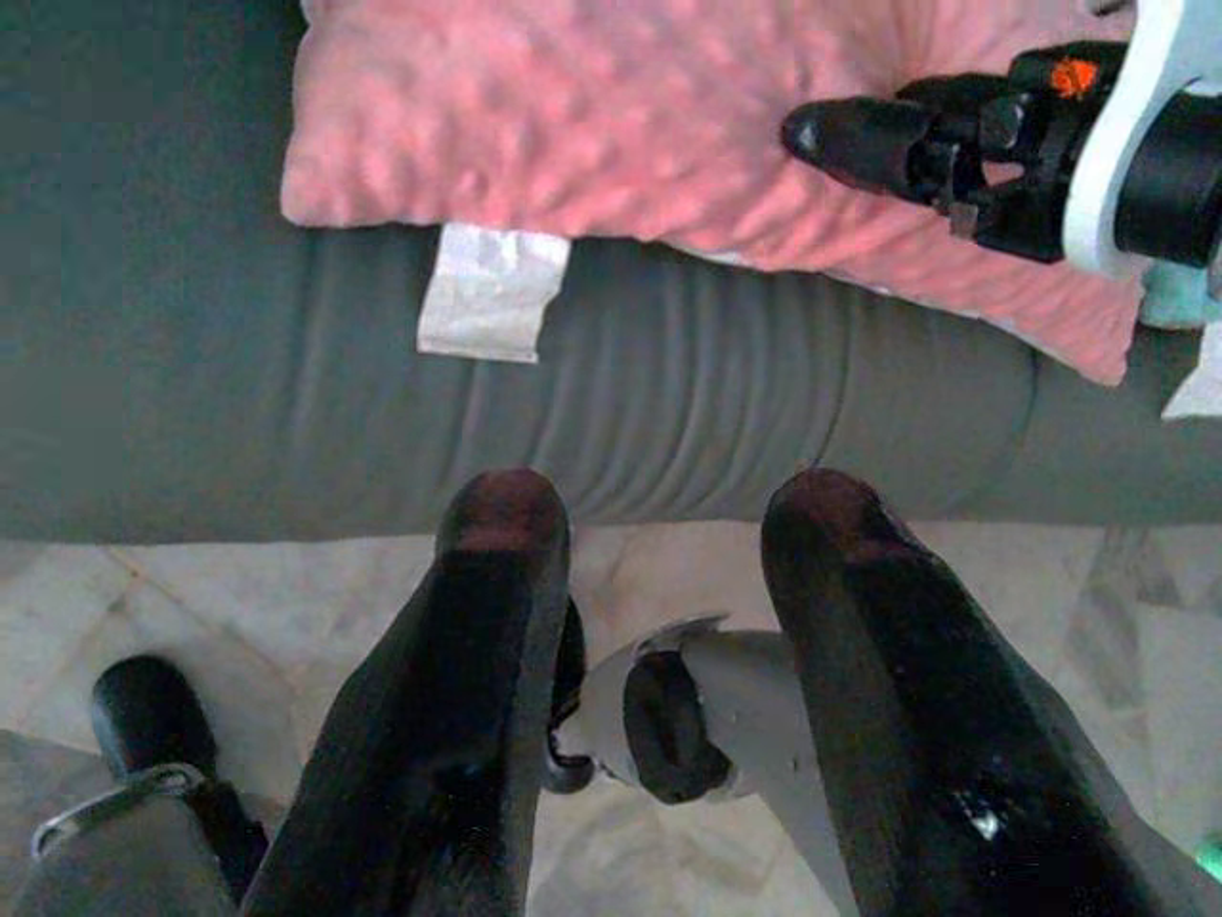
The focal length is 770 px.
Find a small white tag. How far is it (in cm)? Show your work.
Pixel: (493, 285)
Edges: (485, 358), (500, 233)
Apparent size = sqrt((500 - 485)**2 + (358 - 233)**2) = 126 px
Physical size ~ 4.5 cm
Depth = focal length * physical size / apparent size = 770 * 4.5 / 126 = 27.5 cm
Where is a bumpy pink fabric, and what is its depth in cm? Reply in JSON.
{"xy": [545, 115], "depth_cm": 24.1}
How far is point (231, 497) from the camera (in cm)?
28.0
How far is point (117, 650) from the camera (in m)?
0.603
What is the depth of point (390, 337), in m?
0.270
